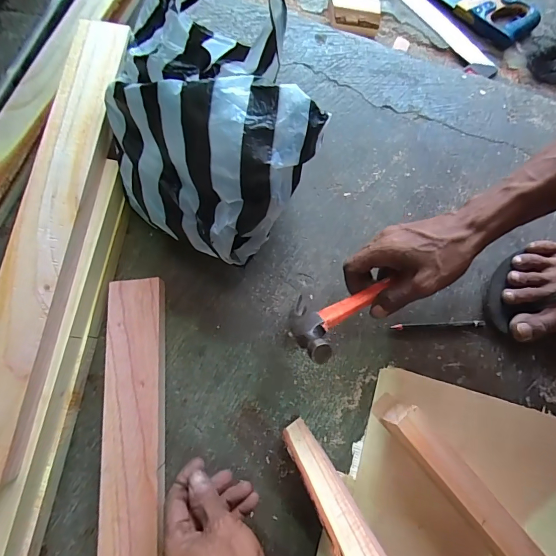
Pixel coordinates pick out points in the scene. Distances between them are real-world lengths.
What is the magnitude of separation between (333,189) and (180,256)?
21.9 centimetres

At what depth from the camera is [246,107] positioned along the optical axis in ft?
1.055

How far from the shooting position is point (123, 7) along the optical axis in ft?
1.693

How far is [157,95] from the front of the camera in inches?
13.36

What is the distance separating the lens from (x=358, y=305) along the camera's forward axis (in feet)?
1.243

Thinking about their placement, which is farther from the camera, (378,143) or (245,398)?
(378,143)

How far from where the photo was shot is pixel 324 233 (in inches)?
18.93

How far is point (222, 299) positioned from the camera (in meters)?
0.453

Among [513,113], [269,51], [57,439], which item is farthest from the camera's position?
[513,113]

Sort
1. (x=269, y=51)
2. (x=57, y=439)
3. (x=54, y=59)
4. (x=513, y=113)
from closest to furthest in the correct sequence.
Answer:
(x=57, y=439) < (x=269, y=51) < (x=54, y=59) < (x=513, y=113)

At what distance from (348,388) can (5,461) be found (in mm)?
346

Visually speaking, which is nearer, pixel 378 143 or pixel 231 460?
pixel 231 460

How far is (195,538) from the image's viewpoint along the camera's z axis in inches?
12.19

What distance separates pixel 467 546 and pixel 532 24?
0.898 metres

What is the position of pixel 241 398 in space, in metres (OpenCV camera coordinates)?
(-0.043, 0.140, 0.428)

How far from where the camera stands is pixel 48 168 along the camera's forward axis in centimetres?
38.8

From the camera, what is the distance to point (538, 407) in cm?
43.2

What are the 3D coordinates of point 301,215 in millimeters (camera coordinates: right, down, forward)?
(31, -82, 482)

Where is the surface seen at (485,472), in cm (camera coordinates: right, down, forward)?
(22.5, 21.0, 39.6)

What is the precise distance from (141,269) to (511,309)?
0.457 m

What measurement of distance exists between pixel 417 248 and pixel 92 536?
1.481 feet

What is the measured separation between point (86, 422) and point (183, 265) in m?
0.209

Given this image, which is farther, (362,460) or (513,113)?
(513,113)
